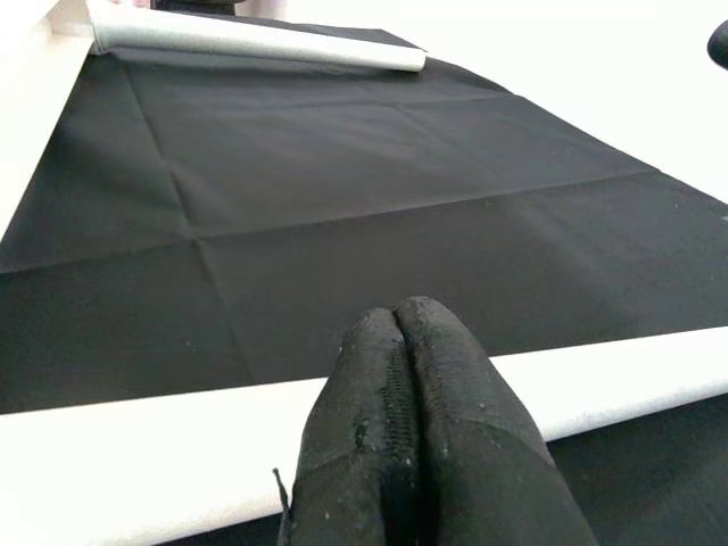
**Tell me the distance from the viewpoint to the spot at pixel (537, 444). Use millimeters. Digits only.**
61

**please estimate depth for the spot at pixel (415, 520)
Use millimeters. Digits only.**
60

**The spot at pixel (424, 73) and the spot at pixel (362, 324): which is further from the camera?**
spot at pixel (424, 73)

**Which of the spot at pixel (395, 212) or the spot at pixel (314, 425) is the shorter distance from the camera?**
spot at pixel (314, 425)

